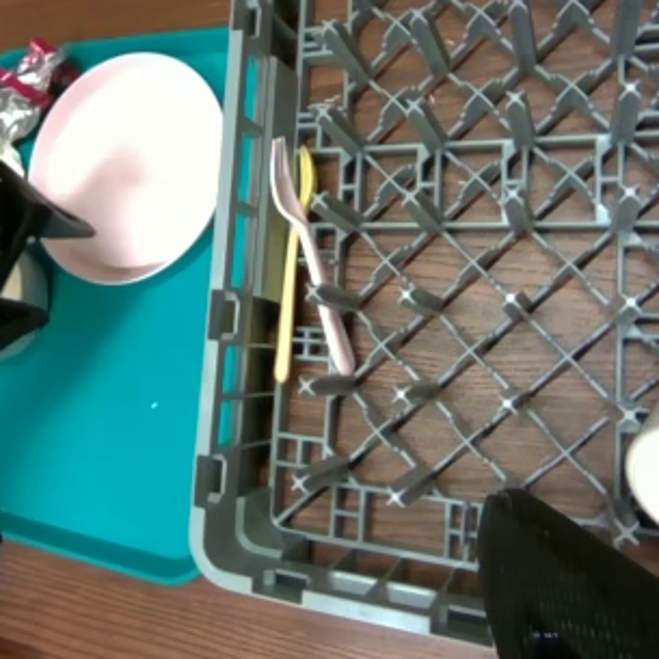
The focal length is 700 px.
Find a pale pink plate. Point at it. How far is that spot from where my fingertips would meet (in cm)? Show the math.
Where the fingertips would meet: at (234, 524), depth ≈ 9.5 cm
Pale pink plate: at (128, 143), depth ≈ 57.1 cm
Forward = object depth - fingertip depth = 57.1 - 9.5 = 47.6 cm
Right of the fingertips ≈ -8.7 cm
Down from the fingertips ≈ -13.5 cm
Distance = √(forward² + right² + down²) = √(47.6² + (-8.7)² + (-13.5)²) = 50.2 cm
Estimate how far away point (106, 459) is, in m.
0.542
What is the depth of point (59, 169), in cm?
59.4
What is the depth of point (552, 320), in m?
0.416
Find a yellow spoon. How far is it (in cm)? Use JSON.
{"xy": [307, 160], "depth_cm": 47.1}
